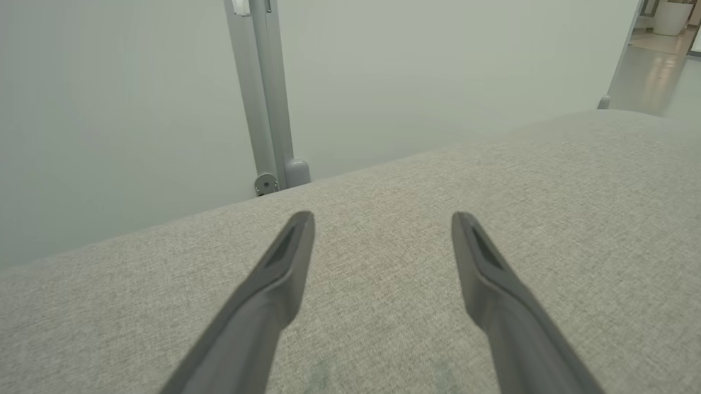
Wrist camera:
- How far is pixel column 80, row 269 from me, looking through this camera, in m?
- 0.201 meters.
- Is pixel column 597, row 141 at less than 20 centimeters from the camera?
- Nope.
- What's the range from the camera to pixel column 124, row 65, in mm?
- 421 millimeters.
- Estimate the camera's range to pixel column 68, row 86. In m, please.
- 0.403 meters.
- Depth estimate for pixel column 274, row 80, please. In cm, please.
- 52.6 centimeters.
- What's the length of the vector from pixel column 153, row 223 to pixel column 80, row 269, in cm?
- 33.8 centimeters.
